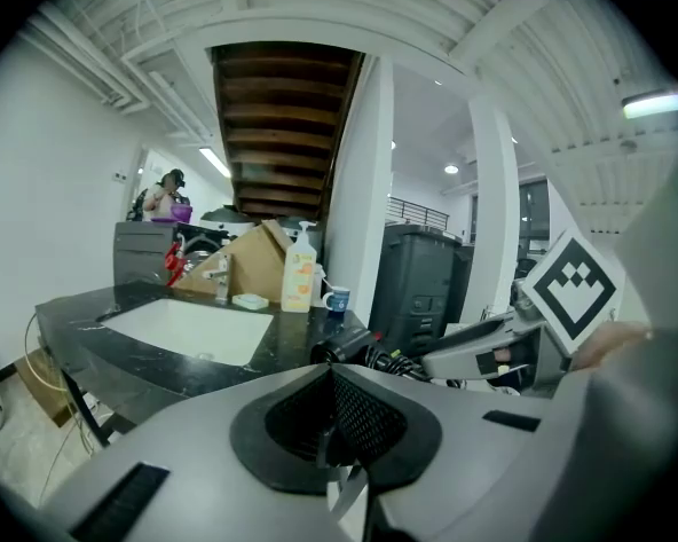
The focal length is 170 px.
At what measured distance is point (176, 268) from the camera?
0.550 metres

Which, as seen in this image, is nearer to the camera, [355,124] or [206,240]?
[206,240]

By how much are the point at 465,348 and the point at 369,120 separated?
1469mm

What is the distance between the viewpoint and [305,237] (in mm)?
576

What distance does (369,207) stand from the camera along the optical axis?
3.026ft

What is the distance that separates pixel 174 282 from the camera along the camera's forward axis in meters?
0.523

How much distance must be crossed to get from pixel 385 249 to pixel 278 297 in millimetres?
785

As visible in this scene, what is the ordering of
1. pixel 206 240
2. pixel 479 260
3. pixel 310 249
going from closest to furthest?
pixel 310 249
pixel 206 240
pixel 479 260

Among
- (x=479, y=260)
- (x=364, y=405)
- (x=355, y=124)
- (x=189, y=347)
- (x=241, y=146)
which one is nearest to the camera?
(x=364, y=405)

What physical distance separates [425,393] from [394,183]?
12.712 feet

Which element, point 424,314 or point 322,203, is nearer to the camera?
point 424,314

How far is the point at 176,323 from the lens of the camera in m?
0.317

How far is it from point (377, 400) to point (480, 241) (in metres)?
1.429

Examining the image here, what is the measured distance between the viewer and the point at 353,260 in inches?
44.06

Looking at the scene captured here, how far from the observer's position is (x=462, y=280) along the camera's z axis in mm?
1198

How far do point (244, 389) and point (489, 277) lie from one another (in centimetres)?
137.8

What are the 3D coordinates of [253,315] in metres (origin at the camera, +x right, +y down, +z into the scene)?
(-0.260, 0.136, 0.482)

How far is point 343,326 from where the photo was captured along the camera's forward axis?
0.516 meters

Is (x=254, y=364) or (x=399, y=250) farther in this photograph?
(x=399, y=250)

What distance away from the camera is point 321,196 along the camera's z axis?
2336 millimetres

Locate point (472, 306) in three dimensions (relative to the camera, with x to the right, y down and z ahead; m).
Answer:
(0.956, 0.246, 1.061)

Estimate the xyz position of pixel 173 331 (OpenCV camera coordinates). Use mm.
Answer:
(-372, 136, 281)

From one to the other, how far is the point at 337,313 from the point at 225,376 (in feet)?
1.468
